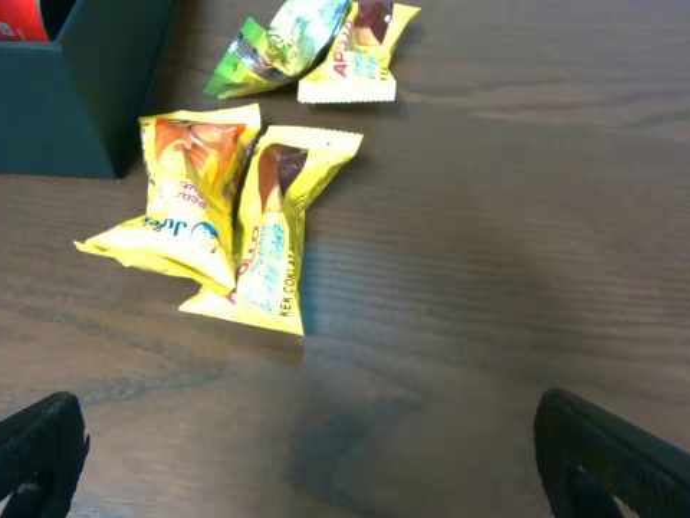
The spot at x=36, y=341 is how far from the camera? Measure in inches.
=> 7.3 in from the camera.
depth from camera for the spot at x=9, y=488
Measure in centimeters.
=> It's about 7.1 cm away.
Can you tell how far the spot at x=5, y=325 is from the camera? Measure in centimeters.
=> Roughly 18.8 cm.
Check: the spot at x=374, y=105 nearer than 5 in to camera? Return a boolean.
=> False
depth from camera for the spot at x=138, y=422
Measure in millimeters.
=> Close to 175 mm.
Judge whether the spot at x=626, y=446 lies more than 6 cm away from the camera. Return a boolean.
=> True
